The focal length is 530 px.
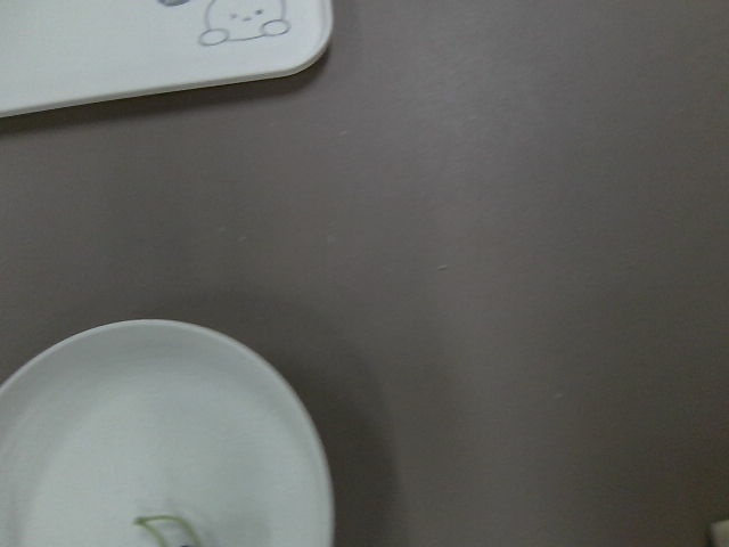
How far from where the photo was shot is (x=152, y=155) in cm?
33.3

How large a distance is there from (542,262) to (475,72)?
129mm

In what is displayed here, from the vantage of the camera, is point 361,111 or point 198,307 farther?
point 361,111

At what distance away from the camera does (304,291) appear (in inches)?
12.01

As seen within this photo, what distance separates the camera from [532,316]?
0.294 m

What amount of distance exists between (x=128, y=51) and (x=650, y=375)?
1.237ft

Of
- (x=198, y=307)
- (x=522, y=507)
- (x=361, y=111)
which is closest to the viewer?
(x=522, y=507)

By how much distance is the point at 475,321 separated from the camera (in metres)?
0.295

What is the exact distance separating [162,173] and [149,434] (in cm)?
15.6

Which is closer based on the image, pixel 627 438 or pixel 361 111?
pixel 627 438

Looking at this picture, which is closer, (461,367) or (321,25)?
(461,367)

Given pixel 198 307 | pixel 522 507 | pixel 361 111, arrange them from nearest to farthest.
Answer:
1. pixel 522 507
2. pixel 198 307
3. pixel 361 111

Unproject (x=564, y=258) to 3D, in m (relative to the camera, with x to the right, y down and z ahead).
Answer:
(0.113, -0.008, 0.300)

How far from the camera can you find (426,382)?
28.8cm

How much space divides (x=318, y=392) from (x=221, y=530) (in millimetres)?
85

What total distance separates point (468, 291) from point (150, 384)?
0.607 ft

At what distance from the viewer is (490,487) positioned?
27.4 cm

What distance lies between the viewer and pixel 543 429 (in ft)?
0.915

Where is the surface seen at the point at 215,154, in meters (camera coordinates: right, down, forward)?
(-0.094, -0.074, 0.330)

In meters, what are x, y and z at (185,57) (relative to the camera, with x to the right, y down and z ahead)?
(-0.118, -0.140, 0.344)

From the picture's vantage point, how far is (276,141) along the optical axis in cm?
33.0

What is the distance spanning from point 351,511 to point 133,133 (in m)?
0.264

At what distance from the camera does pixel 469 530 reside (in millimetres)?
269
